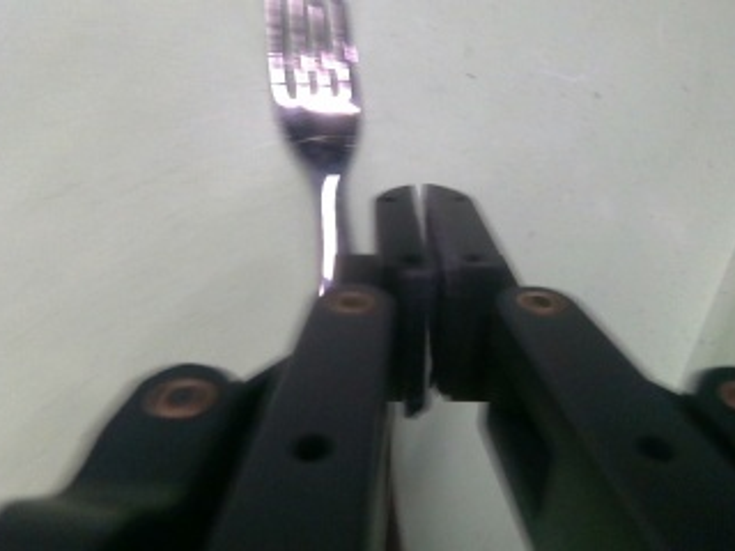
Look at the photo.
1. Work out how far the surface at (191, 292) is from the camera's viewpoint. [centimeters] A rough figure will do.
13
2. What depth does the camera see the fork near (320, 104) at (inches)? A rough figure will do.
6
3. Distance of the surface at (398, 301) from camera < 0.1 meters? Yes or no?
yes
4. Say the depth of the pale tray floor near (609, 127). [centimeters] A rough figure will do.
15
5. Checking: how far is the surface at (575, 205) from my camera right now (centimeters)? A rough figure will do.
15
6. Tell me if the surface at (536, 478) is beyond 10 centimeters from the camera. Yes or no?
no
